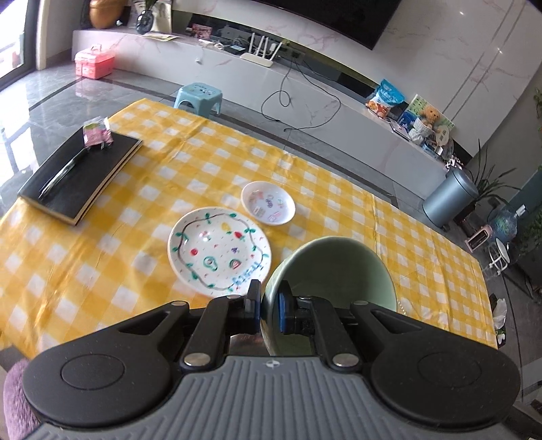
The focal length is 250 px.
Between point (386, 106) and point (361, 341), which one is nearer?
point (361, 341)

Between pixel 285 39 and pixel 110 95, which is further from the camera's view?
pixel 285 39

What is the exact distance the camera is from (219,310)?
0.298 feet

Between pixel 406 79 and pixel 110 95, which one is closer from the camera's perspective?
pixel 110 95

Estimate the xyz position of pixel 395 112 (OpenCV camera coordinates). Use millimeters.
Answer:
(872, -805, 1502)

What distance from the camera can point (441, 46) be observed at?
40.80 inches

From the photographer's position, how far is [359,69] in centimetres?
134.5

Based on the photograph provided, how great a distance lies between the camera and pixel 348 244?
16.5 centimetres

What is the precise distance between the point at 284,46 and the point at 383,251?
149.4 centimetres

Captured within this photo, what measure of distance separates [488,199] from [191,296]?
258.0cm

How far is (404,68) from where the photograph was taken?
1239 mm

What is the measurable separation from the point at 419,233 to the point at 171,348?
0.67 meters

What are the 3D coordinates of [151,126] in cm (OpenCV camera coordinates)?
(-25.7, -21.5, 46.6)

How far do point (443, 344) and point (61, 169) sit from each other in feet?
1.54

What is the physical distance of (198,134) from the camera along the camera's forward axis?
0.50 m

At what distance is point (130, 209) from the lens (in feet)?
1.10

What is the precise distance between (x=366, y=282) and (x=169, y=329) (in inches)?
5.61

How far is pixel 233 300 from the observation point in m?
0.10

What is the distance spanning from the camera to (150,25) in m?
1.17

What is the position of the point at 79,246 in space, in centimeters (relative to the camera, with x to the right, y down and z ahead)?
(-26.2, 2.7, 27.0)

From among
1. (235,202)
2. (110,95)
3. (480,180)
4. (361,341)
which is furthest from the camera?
(480,180)

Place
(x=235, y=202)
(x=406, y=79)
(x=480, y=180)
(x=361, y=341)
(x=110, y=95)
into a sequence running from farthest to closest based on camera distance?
(x=480, y=180)
(x=406, y=79)
(x=110, y=95)
(x=235, y=202)
(x=361, y=341)

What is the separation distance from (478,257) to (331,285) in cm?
214.5
